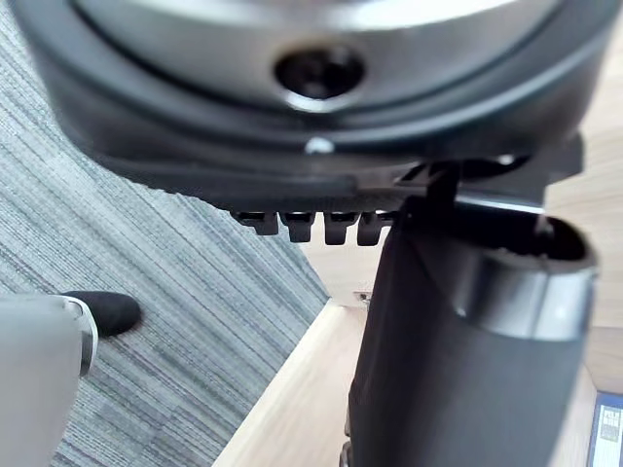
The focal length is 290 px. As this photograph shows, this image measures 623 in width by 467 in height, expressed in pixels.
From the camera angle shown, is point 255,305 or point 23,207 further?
point 255,305

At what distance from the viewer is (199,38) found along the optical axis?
0.135ft

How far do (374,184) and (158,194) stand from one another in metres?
0.541

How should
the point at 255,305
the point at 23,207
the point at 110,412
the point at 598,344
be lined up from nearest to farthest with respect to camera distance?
the point at 598,344
the point at 23,207
the point at 110,412
the point at 255,305

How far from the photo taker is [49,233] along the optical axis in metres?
0.422

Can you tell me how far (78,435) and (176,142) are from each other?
575 millimetres

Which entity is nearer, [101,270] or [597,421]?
[597,421]

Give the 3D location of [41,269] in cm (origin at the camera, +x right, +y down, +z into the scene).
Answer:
(-40.5, 2.7, 41.4)

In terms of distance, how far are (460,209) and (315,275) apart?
2.031 feet

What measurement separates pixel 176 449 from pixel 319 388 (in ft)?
0.848

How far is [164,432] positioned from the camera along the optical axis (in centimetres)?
48.0

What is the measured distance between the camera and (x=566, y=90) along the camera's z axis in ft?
0.148

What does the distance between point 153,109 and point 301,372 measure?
0.582 metres

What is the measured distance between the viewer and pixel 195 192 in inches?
2.75

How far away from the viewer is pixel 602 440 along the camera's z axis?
31.1 cm

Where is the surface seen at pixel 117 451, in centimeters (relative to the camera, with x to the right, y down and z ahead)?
(-31.7, 30.7, 44.3)

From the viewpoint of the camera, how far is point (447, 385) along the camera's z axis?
0.151 ft

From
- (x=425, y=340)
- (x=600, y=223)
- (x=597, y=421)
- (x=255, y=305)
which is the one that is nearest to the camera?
(x=425, y=340)

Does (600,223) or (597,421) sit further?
(597,421)

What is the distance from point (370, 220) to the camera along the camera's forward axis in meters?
0.118

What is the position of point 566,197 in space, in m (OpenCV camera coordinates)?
(0.189, -0.042, 0.227)

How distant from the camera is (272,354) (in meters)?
0.594

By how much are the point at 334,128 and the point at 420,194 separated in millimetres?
31
